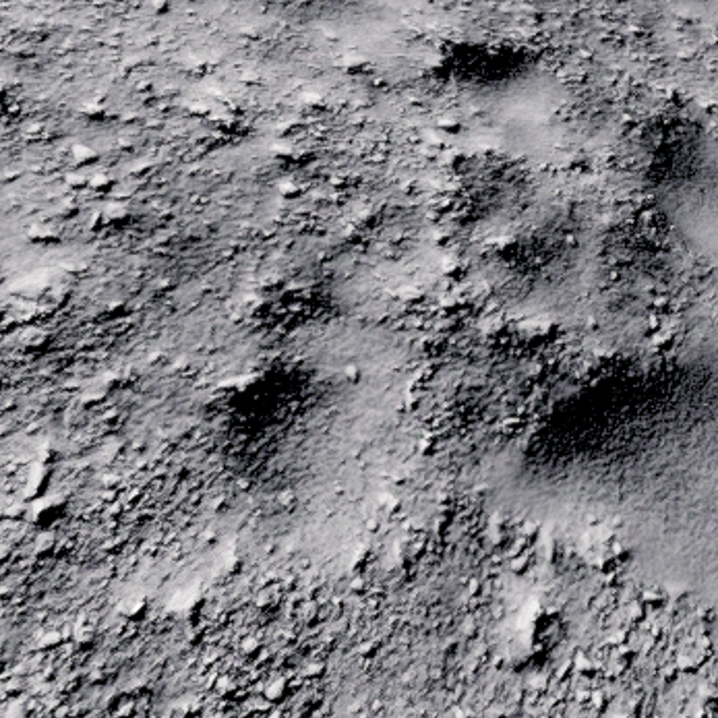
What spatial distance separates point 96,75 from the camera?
102 inches

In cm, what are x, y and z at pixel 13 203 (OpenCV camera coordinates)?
(-115, -53, 223)

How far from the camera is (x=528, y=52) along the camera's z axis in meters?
3.56

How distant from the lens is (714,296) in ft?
10.1

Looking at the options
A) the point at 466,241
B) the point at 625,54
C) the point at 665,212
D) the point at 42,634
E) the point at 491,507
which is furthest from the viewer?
the point at 625,54

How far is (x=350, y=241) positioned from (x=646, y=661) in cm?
178

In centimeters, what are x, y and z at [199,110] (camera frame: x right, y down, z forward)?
(-64, -101, 265)

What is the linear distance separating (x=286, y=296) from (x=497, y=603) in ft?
4.05

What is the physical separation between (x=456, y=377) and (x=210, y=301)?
0.92 meters

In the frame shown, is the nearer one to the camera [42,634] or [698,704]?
[42,634]

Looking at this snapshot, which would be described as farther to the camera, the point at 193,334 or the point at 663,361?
the point at 663,361

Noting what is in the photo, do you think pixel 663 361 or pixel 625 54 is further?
pixel 625 54

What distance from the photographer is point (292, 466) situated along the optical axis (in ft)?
6.91

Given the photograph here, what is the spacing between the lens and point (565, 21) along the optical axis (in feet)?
12.6

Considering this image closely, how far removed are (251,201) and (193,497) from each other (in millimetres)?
1144

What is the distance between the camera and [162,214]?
2378 mm

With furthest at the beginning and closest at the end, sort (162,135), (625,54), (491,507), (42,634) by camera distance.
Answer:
(625,54) > (162,135) > (491,507) > (42,634)

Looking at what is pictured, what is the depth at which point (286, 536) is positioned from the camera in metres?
2.01

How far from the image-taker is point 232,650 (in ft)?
6.02

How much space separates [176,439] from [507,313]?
1.37 meters

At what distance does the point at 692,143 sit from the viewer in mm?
3641

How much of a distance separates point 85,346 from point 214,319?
405 millimetres

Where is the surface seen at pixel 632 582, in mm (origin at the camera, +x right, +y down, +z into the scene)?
(937, 755, 2278)
